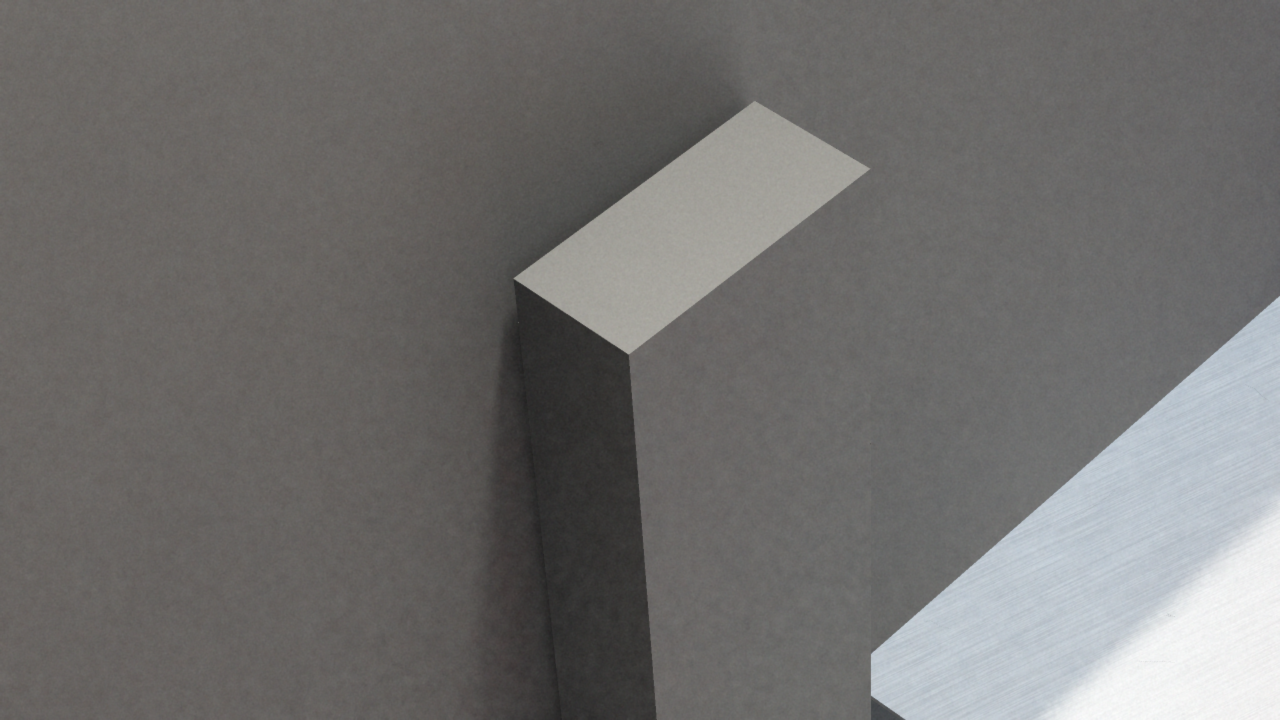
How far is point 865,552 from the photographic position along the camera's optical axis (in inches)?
23.00

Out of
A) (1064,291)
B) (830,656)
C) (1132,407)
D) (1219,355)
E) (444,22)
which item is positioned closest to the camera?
(444,22)

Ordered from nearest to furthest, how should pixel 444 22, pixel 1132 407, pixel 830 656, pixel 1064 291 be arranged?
pixel 444 22 < pixel 830 656 < pixel 1064 291 < pixel 1132 407

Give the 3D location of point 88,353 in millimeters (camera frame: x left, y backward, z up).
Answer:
(75, -443, 1)

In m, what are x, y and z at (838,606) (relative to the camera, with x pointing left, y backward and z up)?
(-0.036, -0.587, -0.044)

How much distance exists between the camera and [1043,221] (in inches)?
24.88

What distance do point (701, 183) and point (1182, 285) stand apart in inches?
8.05

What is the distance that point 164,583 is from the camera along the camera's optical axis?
48.1 centimetres

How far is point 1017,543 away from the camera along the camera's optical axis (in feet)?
2.73

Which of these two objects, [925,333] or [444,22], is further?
[925,333]

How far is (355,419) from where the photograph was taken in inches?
19.53

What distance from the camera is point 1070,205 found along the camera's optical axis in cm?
63.7

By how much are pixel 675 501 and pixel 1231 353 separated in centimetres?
38.3

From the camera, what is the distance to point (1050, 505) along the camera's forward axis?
33.10 inches

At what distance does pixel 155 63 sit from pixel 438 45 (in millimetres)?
54

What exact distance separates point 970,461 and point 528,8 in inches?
8.35

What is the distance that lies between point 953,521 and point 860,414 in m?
0.12

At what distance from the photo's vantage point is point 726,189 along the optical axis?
51.8 centimetres

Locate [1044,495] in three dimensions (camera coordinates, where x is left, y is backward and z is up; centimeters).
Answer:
(-8.6, -69.4, -2.9)

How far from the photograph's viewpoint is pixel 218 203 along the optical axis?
44.8cm

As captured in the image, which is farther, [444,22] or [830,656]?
[830,656]

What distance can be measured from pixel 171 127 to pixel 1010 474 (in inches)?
11.23

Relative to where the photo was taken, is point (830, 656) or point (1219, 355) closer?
point (830, 656)
